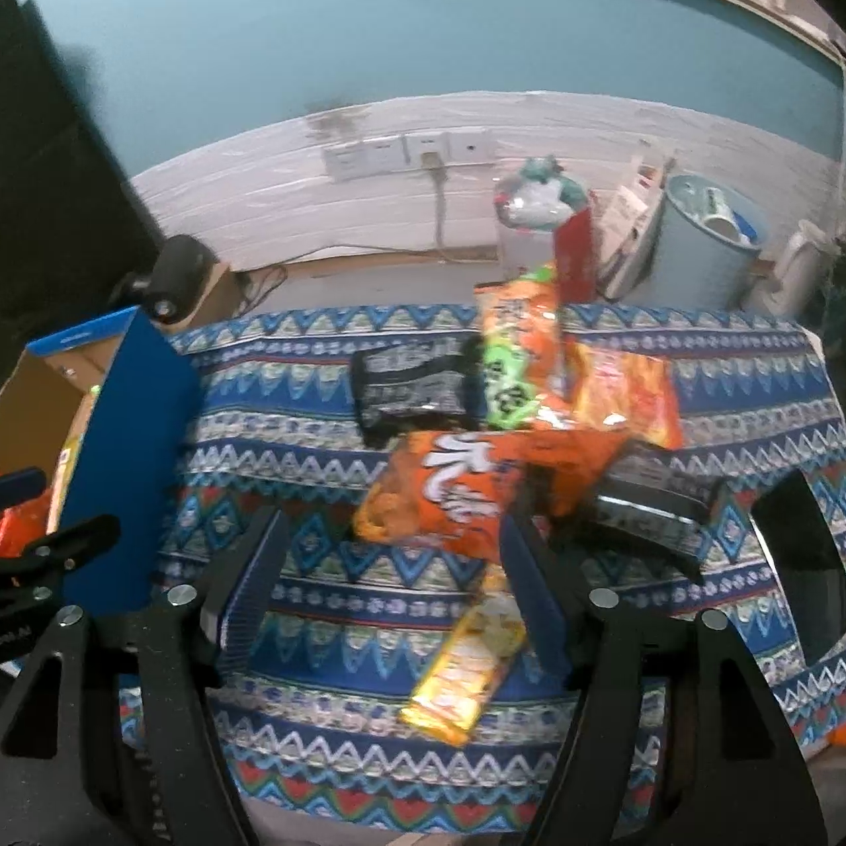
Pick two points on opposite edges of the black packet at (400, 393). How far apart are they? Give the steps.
Actual span ~ 9.5 cm
Edge pixels: (354, 402), (482, 378)
Span in pixels = sqrt((482 - 354)**2 + (402 - 378)**2) = 130 px
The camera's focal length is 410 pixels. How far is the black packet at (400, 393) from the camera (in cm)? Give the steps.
Distance = focal length * actual span / span in pixels = 410 * 9.5 / 130 = 30.0 cm
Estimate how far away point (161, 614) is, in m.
0.068
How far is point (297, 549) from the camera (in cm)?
27.8
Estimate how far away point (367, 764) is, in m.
0.186
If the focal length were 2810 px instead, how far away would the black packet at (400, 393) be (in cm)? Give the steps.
Distance = focal length * actual span / span in pixels = 2810 * 9.5 / 130 = 205.3 cm
